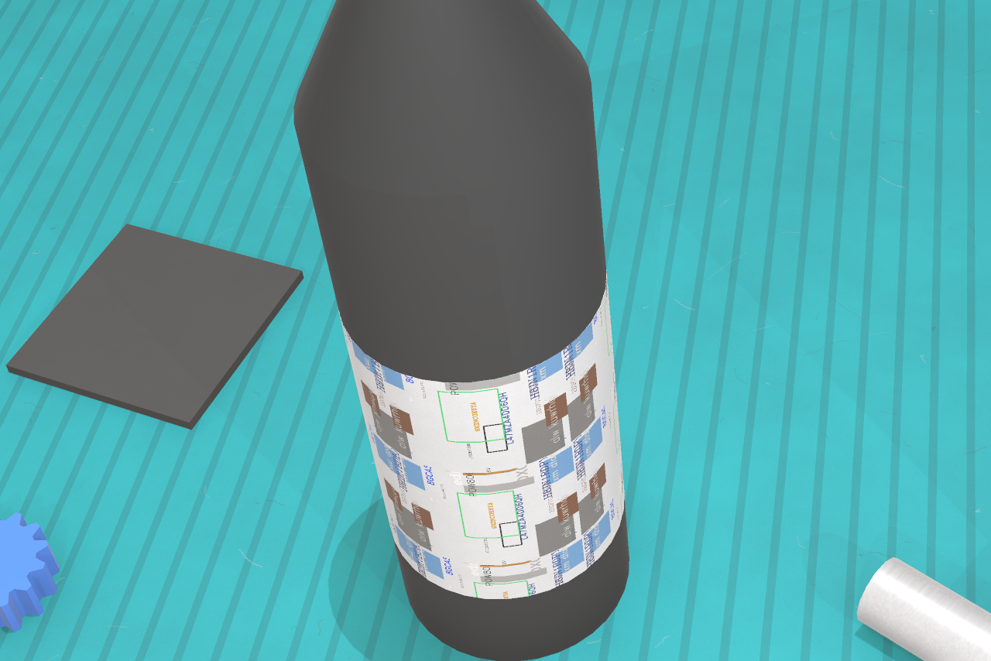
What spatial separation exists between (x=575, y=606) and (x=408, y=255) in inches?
7.45

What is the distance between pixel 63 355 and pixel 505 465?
290 mm

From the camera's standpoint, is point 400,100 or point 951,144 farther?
point 951,144

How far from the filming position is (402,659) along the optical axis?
0.655m

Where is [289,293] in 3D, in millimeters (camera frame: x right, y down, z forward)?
(-94, -17, 796)

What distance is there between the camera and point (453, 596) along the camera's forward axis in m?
0.627

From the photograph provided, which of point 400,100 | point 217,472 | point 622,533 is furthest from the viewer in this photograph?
point 217,472

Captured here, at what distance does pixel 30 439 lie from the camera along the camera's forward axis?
75.2cm

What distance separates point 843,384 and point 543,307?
0.241 m

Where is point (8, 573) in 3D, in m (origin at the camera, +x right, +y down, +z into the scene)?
(-0.190, 0.095, 0.680)

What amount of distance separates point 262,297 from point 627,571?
0.742 feet

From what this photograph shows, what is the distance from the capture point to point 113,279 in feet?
2.656

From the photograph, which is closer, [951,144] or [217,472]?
[217,472]

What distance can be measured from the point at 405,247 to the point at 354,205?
0.019m

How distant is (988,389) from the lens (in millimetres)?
716

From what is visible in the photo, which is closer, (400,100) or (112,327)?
(400,100)

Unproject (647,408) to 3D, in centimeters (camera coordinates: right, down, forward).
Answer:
(6.3, 3.2, 72.8)

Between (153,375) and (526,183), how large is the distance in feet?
1.061

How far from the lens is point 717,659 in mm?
641

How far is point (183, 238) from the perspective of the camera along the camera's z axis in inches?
32.76

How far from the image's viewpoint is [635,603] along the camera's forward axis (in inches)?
26.03

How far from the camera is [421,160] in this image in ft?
1.574

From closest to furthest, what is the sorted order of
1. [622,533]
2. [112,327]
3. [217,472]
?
[622,533] < [217,472] < [112,327]
